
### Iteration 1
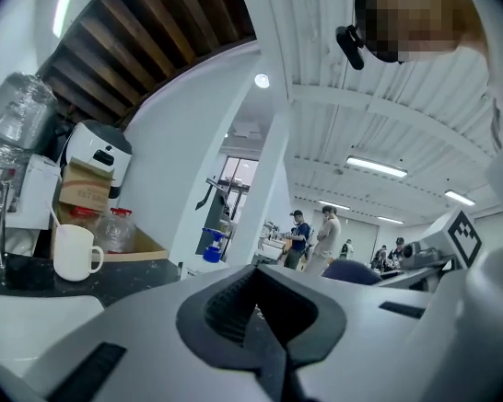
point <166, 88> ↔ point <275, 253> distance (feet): 9
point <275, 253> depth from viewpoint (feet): 6

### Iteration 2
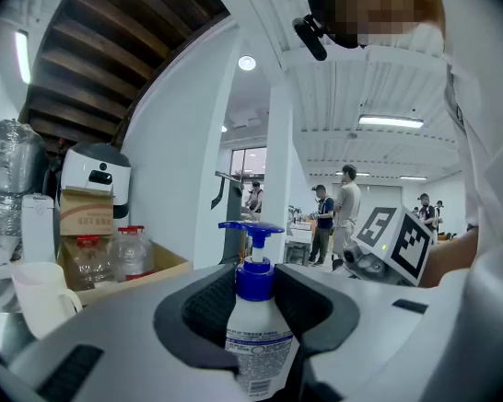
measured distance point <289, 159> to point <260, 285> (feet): 5
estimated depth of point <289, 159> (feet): 5
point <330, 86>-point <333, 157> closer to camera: point <330, 86>

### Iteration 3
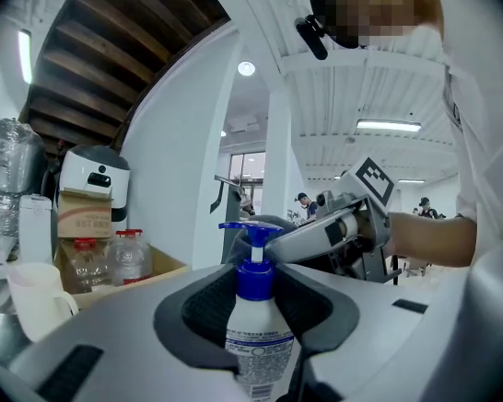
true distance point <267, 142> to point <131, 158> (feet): 5
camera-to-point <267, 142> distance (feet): 5

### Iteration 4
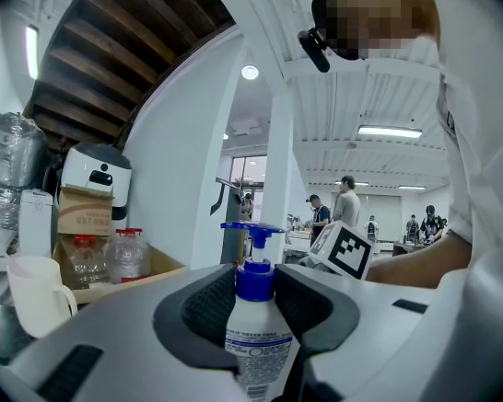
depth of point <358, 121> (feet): 6
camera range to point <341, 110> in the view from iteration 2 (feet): 6
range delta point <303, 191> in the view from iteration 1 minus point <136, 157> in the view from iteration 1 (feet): 10
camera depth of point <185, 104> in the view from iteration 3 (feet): 3
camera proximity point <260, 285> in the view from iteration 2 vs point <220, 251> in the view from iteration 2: point <260, 285> in the view from iteration 2
